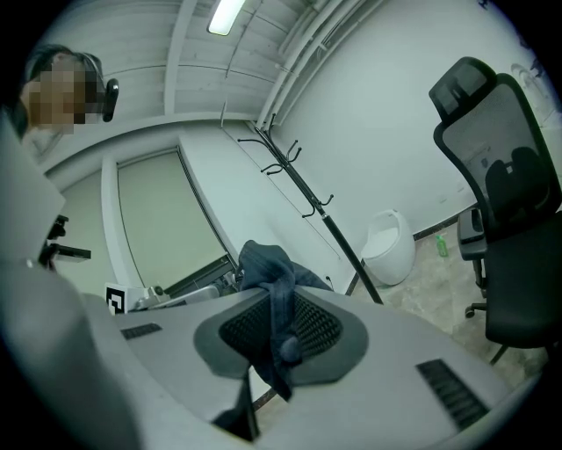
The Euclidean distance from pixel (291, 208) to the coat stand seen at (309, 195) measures 2.4 feet.
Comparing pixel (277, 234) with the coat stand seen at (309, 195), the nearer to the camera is the coat stand seen at (309, 195).
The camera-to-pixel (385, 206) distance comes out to 4.7 feet.
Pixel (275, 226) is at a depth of 4.2 feet.
